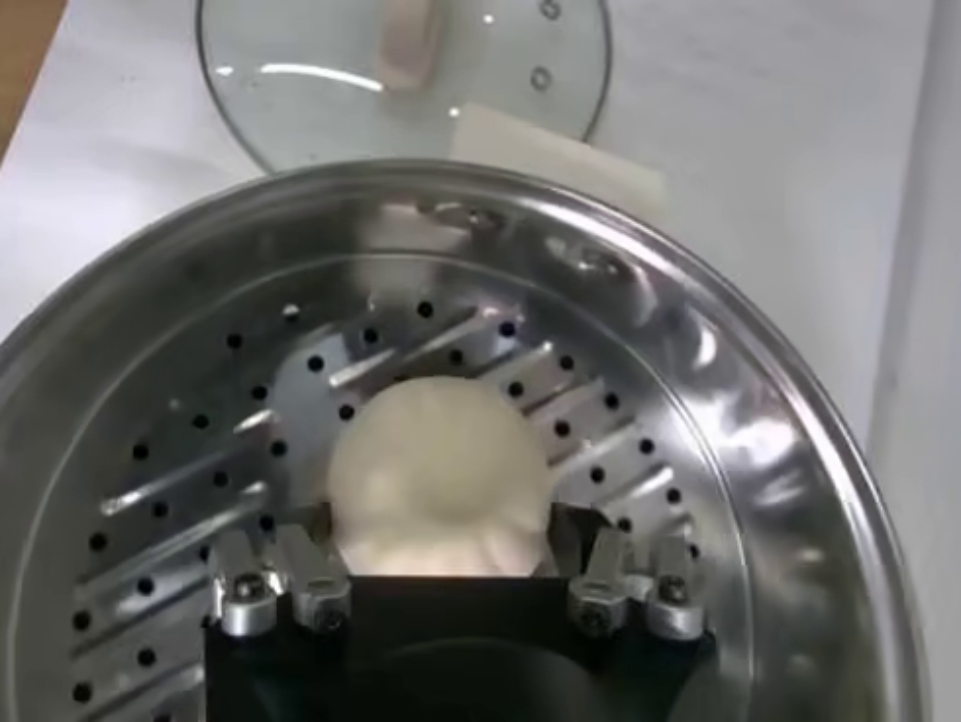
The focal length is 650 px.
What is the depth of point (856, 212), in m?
0.467
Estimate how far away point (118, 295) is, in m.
0.193
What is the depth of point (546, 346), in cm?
27.0
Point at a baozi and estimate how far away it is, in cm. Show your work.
Pixel: (430, 475)
Edges: (328, 476), (554, 476)
Apparent span = 554 − 328 = 226 px
True span ≈ 8.1 cm
Depth = focal length × true span / apparent span = 650 × 8.1 / 226 = 23.3 cm
